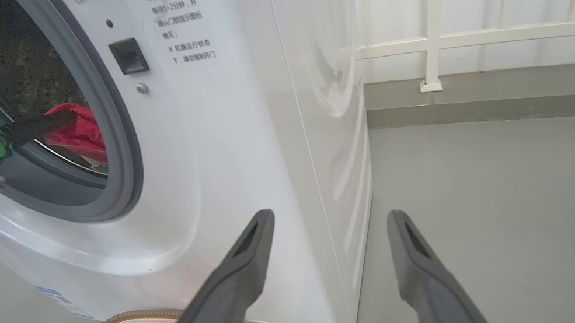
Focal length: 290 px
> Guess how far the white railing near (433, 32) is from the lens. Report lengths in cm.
About 95.5cm
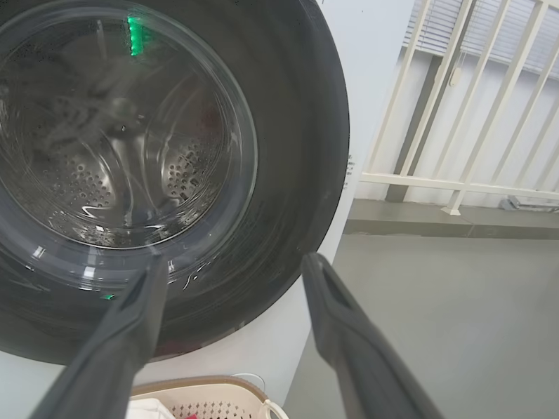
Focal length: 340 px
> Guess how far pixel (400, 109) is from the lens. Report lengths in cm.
About 183.2cm
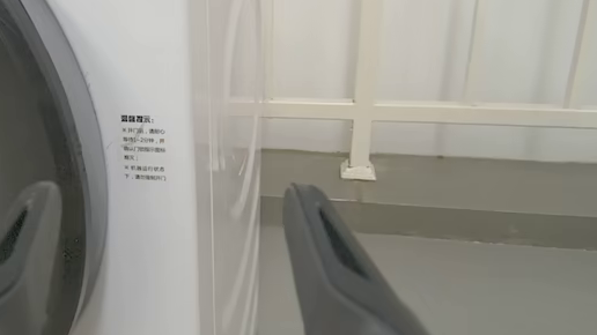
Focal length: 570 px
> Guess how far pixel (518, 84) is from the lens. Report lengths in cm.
About 146.4cm
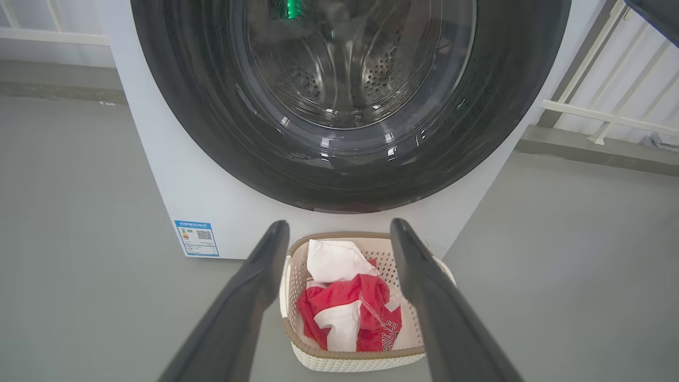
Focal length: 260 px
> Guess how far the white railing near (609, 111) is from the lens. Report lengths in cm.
About 145.8cm
